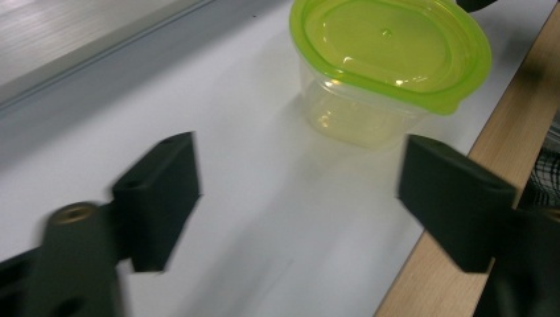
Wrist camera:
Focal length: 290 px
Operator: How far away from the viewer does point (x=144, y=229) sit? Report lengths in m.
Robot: 0.073 m.
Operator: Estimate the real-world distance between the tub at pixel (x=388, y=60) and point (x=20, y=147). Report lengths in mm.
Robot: 214 mm.
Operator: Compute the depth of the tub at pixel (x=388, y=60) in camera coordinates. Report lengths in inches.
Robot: 5.8 in.
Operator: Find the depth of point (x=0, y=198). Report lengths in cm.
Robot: 15.0 cm.
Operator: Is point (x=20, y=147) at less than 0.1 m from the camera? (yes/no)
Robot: No.
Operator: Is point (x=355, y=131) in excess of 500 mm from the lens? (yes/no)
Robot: No.
